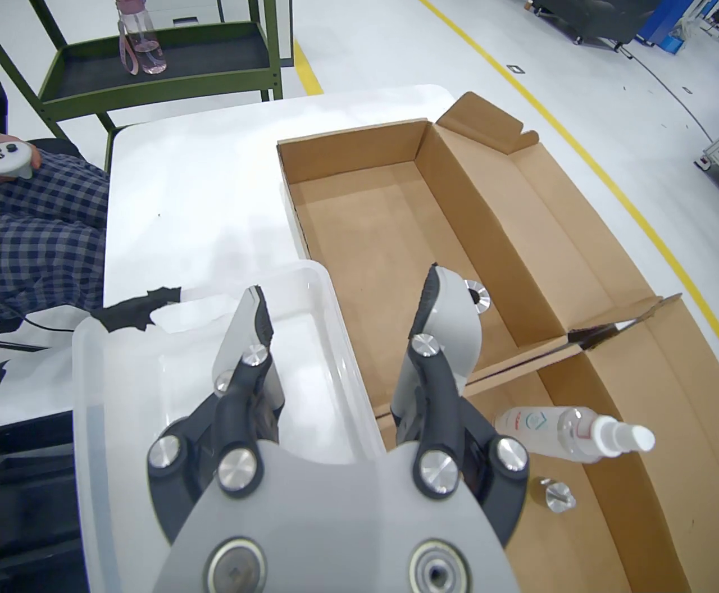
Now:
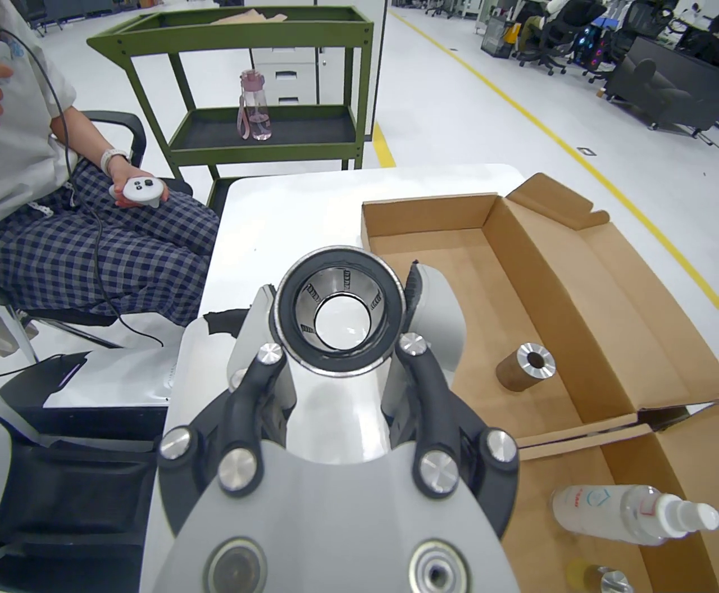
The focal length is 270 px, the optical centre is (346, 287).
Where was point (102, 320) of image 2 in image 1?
[6, 325]
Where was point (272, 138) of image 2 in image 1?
[168, 71]
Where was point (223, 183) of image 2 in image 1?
[115, 134]
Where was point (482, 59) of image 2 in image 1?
out of view
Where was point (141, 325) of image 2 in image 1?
[58, 319]
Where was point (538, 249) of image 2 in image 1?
[470, 179]
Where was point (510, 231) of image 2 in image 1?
[442, 161]
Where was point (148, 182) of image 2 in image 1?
[11, 147]
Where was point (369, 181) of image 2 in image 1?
[288, 114]
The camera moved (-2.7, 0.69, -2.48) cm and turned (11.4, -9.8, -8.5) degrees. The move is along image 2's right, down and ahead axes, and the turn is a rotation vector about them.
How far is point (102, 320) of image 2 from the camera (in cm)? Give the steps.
In image 1: (6, 325)
Lens distortion: too large to triangulate
Depth ≈ 52.8 cm
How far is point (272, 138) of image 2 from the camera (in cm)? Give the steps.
In image 1: (168, 71)
Lens distortion: too large to triangulate
Depth ≈ 99.2 cm
